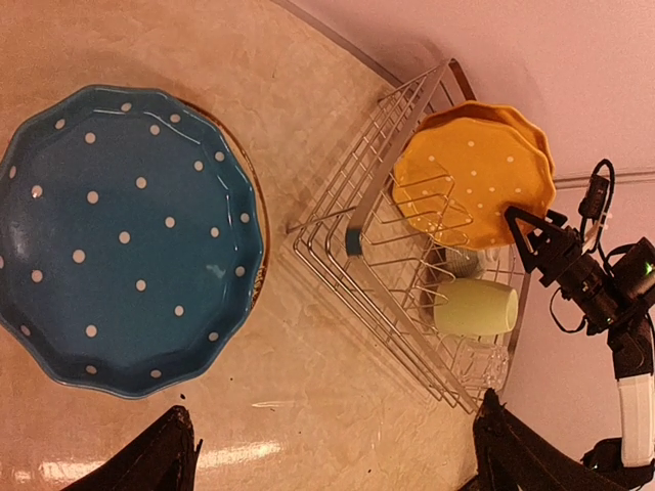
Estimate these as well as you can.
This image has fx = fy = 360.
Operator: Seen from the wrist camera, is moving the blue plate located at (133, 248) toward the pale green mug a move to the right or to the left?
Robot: Right.
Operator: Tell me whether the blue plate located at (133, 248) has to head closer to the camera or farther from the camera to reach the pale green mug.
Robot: Farther.
